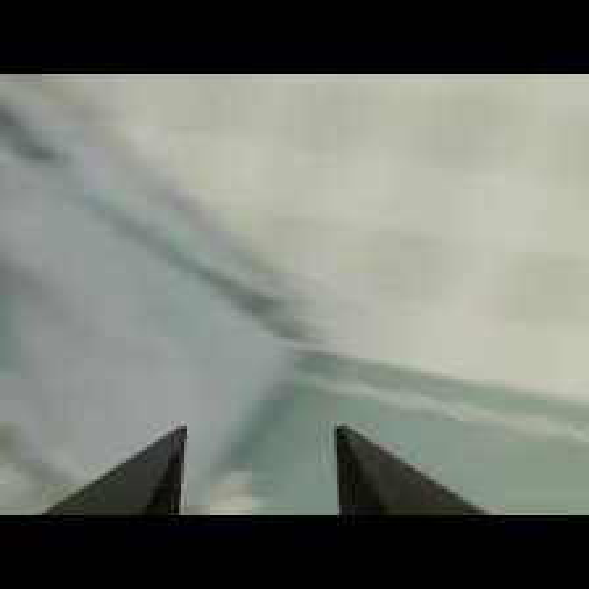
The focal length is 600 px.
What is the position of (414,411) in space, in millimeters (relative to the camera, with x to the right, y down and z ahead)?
(95, 50, 360)

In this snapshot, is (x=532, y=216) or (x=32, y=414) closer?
(x=532, y=216)

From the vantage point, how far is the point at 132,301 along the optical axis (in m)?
0.419

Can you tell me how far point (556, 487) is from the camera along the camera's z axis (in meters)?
0.339

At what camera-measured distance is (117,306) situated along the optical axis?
0.423 metres

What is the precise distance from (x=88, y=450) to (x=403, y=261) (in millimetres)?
260

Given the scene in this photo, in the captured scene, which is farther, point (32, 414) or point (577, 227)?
point (32, 414)

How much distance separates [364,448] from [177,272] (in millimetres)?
257

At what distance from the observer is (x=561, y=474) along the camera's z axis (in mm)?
338

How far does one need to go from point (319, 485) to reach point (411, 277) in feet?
0.468

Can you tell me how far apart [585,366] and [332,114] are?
0.659 ft

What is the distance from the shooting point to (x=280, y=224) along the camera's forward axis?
378 millimetres

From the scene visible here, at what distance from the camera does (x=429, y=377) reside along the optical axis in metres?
0.356

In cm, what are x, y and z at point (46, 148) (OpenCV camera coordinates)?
(-15.0, -12.8, 43.1)

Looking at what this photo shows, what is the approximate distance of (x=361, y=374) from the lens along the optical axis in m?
0.369

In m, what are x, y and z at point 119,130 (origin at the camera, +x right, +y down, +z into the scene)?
(-0.093, -0.134, 0.410)

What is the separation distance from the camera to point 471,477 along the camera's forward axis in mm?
353

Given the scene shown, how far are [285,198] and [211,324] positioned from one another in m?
0.095

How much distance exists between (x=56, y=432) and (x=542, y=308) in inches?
13.34

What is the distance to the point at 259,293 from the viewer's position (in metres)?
0.387

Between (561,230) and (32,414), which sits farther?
(32,414)
